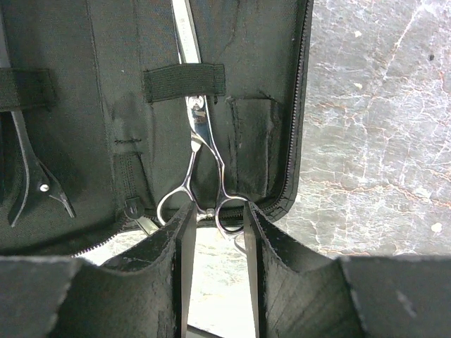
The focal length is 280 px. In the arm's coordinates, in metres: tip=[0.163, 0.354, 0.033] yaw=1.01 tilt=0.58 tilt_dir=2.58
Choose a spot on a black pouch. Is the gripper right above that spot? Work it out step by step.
Black pouch: pixel (110, 136)
Where the gripper would land: (220, 195)
Error right in the picture ≈ -0.062 m
Error up in the picture ≈ 0.037 m
Picture right, in the arm's axes = (cos(yaw), sin(yaw)) = (cos(1.01), sin(1.01)) = (0.532, 0.847)
Picture up, in the arm's axes = (-sin(yaw), cos(yaw)) = (-0.847, 0.532)
Move = error right × picture right + error up × picture up = -0.062 × (0.532, 0.847) + 0.037 × (-0.847, 0.532) = (-0.064, -0.033) m
Target = tip + move = (0.163, 0.354) + (-0.064, -0.033) = (0.099, 0.321) m
Distance to move = √((-0.064)² + (-0.033)²) = 0.072 m
Lined up (within 0.02 m)? 0.072 ≥ 0.02, so no
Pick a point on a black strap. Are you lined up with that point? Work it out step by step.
Black strap: pixel (174, 81)
Where the gripper would land: (220, 195)
Error right in the picture ≈ -0.024 m
Error up in the picture ≈ 0.066 m
Picture right, in the arm's axes = (cos(yaw), sin(yaw)) = (cos(1.01), sin(1.01)) = (0.532, 0.847)
Picture up, in the arm's axes = (-sin(yaw), cos(yaw)) = (-0.847, 0.532)
Move = error right × picture right + error up × picture up = -0.024 × (0.532, 0.847) + 0.066 × (-0.847, 0.532) = (-0.069, 0.015) m
Target = tip + move = (0.163, 0.354) + (-0.069, 0.015) = (0.094, 0.369) m
Distance to move = √((-0.069)² + 0.015²) = 0.071 m
Lined up (within 0.02 m)? 0.071 ≥ 0.02, so no
